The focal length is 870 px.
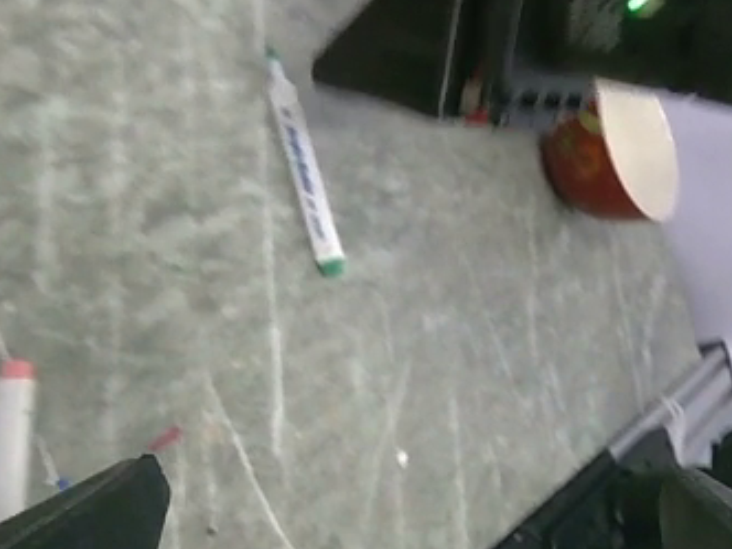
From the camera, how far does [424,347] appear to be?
1.535 ft

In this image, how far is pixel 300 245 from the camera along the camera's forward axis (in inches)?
16.47

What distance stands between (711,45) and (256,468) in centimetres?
23.7

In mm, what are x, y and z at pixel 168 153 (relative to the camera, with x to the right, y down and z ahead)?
(-81, -49, 376)

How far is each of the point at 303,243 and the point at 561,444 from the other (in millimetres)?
236

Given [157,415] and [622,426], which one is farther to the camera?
[622,426]

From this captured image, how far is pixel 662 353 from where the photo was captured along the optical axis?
2.283 feet

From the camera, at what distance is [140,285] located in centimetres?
34.8

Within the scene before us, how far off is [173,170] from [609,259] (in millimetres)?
392

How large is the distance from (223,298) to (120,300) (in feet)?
0.162

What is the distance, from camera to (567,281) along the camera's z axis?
23.77 inches

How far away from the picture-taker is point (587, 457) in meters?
0.566

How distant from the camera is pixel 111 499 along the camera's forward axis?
0.131 metres

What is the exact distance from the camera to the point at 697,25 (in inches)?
10.36

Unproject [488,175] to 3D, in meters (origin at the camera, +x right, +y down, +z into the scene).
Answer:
(0.079, -0.062, 0.559)

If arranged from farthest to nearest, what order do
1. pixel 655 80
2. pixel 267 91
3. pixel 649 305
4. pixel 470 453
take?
pixel 649 305, pixel 470 453, pixel 267 91, pixel 655 80

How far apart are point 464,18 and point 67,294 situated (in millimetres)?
172

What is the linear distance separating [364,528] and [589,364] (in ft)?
0.853

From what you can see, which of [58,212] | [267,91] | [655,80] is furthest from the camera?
[267,91]

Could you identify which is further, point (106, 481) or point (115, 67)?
point (115, 67)

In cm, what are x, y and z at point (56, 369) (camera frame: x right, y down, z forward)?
(-10.9, 3.4, 31.4)

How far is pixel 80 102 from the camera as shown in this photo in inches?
13.84

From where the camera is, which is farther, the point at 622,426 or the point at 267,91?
the point at 622,426
